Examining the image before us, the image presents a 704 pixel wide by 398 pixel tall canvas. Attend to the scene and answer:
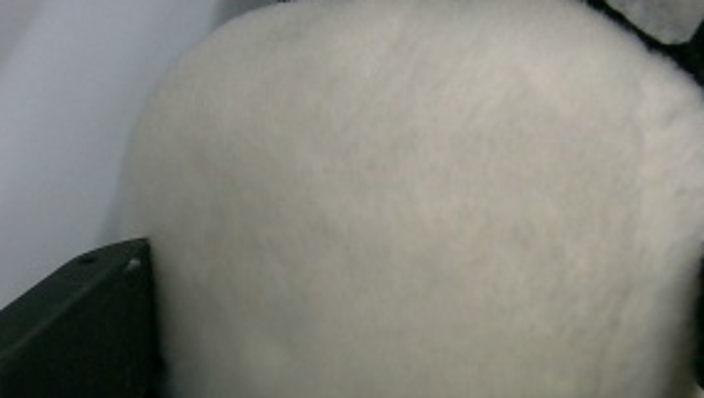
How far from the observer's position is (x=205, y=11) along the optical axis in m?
0.214

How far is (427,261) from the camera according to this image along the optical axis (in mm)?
71

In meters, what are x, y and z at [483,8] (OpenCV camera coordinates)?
(0.025, -0.036, 0.102)

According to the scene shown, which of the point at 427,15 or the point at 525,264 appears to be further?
the point at 427,15

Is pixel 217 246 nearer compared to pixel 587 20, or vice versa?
pixel 217 246

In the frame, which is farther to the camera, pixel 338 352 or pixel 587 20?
pixel 587 20

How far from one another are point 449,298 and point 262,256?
2.7 cm

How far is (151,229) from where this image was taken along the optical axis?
89 mm

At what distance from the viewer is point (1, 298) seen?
15.3 centimetres

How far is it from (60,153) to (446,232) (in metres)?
0.150

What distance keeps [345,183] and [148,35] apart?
0.159 meters

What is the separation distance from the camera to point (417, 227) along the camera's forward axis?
0.072m

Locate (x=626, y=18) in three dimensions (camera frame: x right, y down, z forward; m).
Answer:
(0.055, -0.037, 0.107)

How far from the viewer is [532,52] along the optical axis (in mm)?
97

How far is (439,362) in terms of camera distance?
0.069m

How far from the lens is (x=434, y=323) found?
70mm

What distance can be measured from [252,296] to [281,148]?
2.2cm

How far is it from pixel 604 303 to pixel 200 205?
6.0 cm

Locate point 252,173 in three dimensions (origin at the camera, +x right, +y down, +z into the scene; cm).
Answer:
(-1.4, -0.4, 7.8)

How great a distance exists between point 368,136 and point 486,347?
1.30 inches

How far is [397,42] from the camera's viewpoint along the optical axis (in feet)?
0.313
